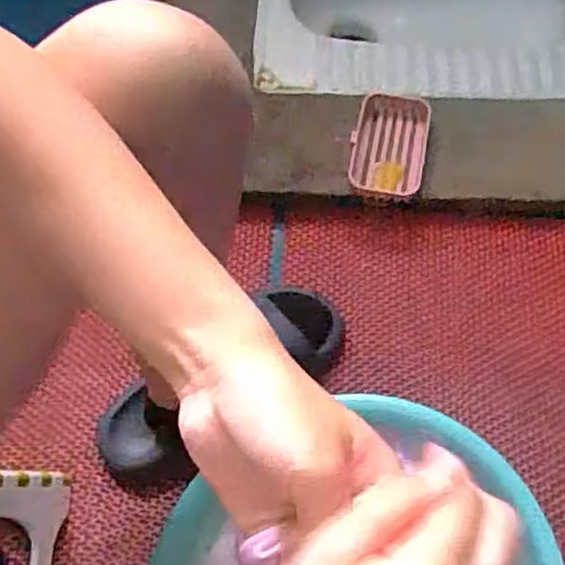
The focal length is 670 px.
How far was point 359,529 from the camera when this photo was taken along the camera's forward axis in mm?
230

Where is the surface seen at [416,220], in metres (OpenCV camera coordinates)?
(0.165, -0.076, 0.803)

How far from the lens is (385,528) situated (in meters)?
0.228

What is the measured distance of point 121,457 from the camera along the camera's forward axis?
68.2 centimetres

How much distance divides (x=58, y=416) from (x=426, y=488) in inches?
23.01

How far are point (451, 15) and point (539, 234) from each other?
1.364ft

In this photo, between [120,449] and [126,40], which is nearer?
[126,40]

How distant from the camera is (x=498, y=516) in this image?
0.242m

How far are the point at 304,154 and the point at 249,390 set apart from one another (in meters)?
0.588

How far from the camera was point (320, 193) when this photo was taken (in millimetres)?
801

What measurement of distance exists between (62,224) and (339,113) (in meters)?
0.583

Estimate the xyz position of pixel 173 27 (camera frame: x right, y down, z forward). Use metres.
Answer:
(-0.059, -0.142, 0.374)

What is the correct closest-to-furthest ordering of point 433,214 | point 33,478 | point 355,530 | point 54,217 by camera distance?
point 355,530 < point 54,217 < point 33,478 < point 433,214

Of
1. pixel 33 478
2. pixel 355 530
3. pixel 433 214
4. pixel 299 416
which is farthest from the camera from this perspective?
pixel 433 214

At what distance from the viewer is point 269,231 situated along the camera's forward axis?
0.835 meters

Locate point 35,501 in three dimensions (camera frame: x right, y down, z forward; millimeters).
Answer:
(-221, 197, 643)

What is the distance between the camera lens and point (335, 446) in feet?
0.810

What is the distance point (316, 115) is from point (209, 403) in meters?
0.619

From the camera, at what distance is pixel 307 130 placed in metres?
0.825

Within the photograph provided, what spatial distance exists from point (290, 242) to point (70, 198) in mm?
558

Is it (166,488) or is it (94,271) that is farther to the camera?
(166,488)

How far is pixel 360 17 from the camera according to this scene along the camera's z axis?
1050mm

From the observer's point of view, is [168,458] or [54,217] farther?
[168,458]
